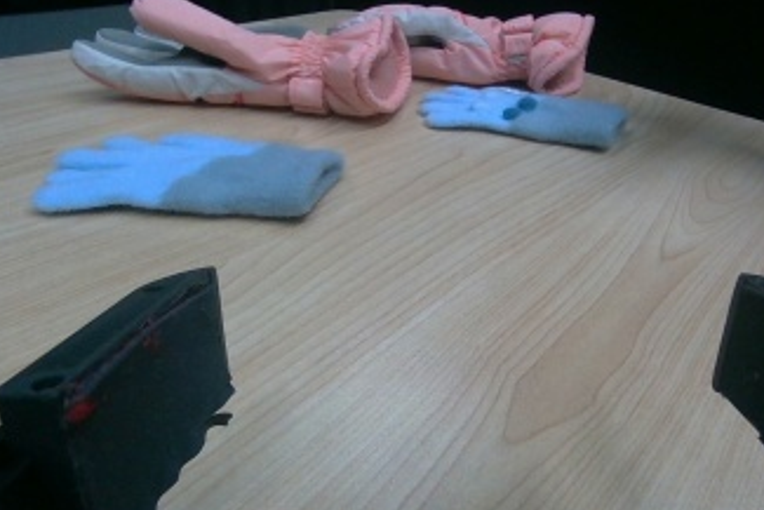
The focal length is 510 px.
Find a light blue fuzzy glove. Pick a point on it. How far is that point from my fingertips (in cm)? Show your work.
Where the fingertips would meet: at (466, 306), depth: about 11.4 cm
Light blue fuzzy glove: at (193, 172), depth: about 24.2 cm
Ahead = object depth - fingertip depth = 24.2 - 11.4 = 12.8 cm
Right of the fingertips: about -11.9 cm
Down from the fingertips: about -5.5 cm
Distance = sqrt(ahead^2 + right^2 + down^2) = sqrt(12.8^2 + (-11.9)^2 + (-5.5)^2) = 18.3 cm
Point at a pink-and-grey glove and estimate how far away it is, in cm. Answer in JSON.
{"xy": [468, 50], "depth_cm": 38.0}
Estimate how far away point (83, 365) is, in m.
0.061
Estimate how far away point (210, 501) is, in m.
0.129
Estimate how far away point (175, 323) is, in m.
0.077
